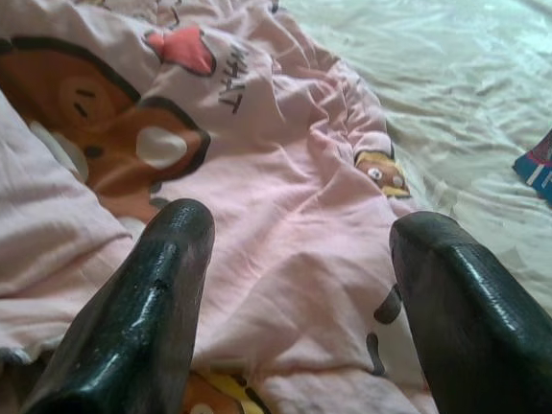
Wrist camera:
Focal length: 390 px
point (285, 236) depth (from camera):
10.5 inches
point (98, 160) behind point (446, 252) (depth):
8.8 inches
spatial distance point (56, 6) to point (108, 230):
7.1 inches
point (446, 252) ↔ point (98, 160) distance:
11.3 inches
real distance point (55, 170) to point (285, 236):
6.0 inches
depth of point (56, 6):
10.9 inches
